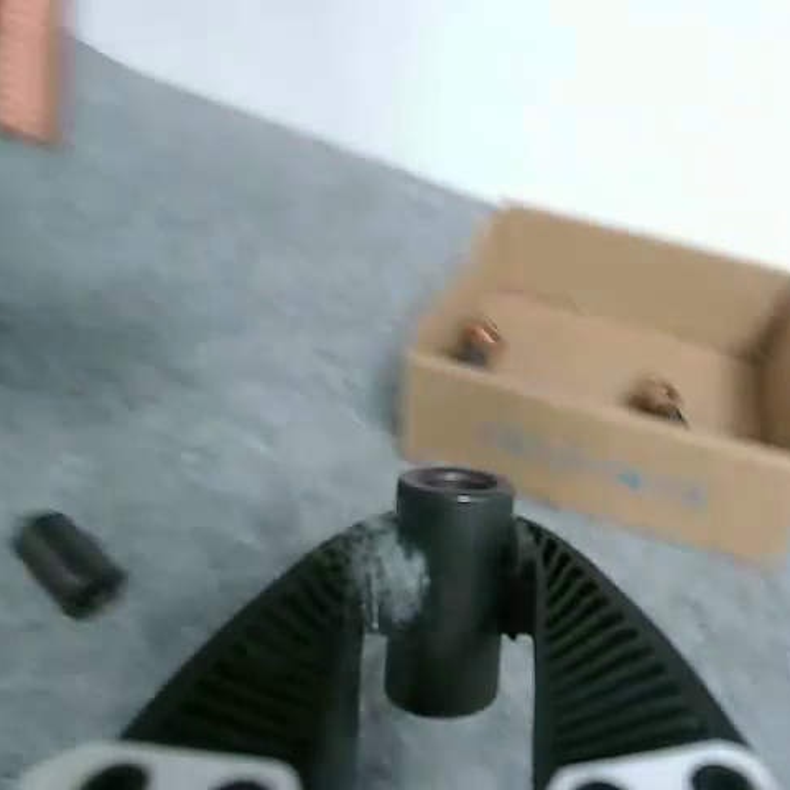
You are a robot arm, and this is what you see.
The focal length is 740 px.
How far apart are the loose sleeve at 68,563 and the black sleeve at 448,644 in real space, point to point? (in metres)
0.154
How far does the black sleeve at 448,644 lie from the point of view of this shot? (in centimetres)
11.7
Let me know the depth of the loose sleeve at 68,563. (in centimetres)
21.7
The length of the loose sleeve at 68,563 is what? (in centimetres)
3.7
